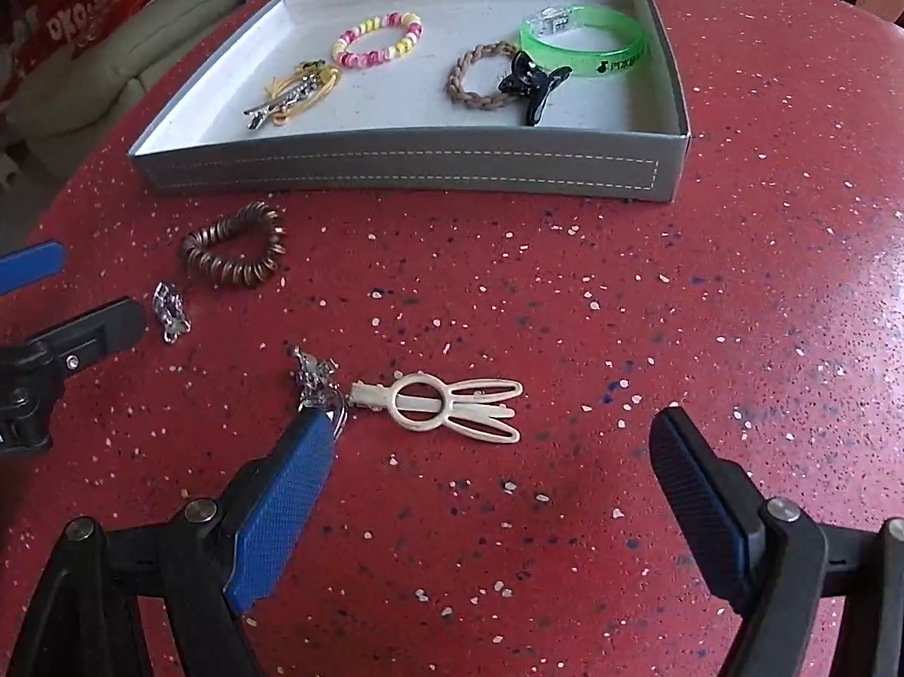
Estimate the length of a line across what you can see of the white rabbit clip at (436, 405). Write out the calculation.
True size ~ 5.3 cm
Edges: (349, 399), (514, 412)
Size in pixels = sqrt((514 - 349)**2 + (412 - 399)**2) = 166 px
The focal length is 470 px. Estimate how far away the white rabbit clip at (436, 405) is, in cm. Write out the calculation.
Depth = focal length * true size / size in pixels = 470 * 5.3 / 166 = 15.0 cm
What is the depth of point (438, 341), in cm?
16.3
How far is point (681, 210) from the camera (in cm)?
18.3
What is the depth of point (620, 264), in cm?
17.2
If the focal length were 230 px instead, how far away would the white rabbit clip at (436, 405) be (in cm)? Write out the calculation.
Depth = focal length * true size / size in pixels = 230 * 5.3 / 166 = 7.3 cm
